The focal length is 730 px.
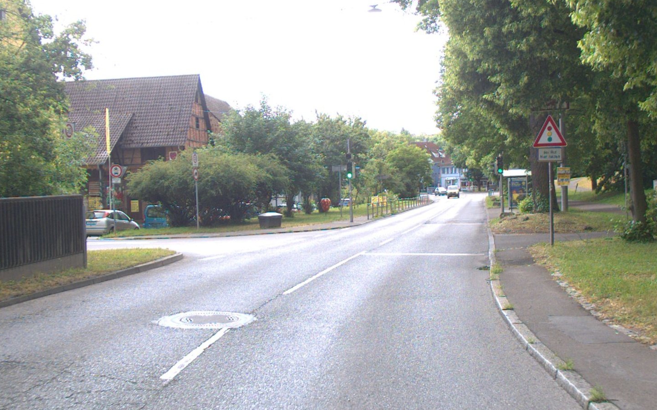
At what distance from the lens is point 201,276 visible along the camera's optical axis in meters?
14.2

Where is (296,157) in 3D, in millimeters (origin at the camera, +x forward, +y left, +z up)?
(44584, 1907, 2764)

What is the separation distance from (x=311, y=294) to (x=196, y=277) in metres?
3.39

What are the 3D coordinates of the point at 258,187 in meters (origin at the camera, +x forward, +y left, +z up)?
(38.54, 3.65, 0.86)

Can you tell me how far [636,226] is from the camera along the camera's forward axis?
16.8m

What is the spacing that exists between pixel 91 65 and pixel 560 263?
35.5 ft

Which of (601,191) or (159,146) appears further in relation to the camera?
(601,191)

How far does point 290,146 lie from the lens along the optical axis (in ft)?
150

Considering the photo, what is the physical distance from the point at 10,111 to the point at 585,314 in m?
12.9

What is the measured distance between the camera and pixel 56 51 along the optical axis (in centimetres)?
1617

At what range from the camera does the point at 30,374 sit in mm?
6162

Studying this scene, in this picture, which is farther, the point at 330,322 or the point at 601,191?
the point at 601,191

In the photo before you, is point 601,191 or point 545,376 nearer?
point 545,376

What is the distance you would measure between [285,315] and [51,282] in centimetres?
426

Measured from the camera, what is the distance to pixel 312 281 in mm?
13425

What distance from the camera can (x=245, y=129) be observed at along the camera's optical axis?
144ft

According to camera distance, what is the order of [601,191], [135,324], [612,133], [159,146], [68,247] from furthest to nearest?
[601,191] > [159,146] > [612,133] > [68,247] > [135,324]

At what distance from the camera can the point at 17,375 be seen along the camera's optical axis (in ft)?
20.1

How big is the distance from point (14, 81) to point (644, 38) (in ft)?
39.0

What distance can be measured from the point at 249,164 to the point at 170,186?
6365 millimetres

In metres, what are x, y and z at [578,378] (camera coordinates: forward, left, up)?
(5.85, -2.00, -1.32)

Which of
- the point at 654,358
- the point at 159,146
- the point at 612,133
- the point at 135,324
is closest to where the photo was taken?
the point at 654,358

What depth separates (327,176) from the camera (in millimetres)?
52546
